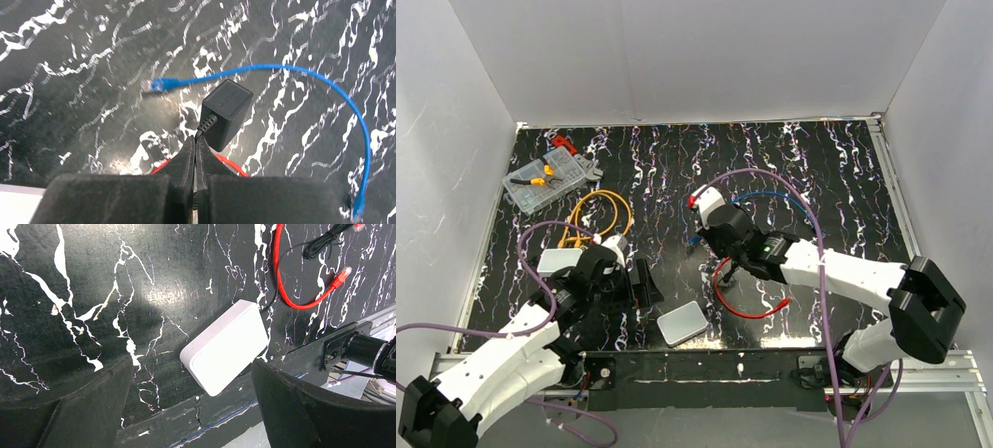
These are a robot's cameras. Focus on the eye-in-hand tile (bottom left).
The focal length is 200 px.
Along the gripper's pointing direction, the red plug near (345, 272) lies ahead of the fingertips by 21.3 centimeters.
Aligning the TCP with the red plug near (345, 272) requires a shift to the right.
